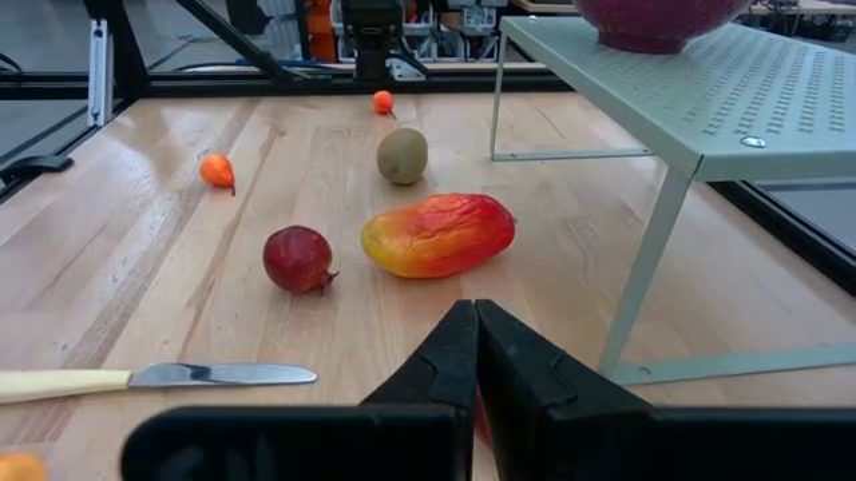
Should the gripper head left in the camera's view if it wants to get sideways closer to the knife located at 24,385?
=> yes
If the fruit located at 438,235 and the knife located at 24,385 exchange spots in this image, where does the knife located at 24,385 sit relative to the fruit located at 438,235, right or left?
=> right
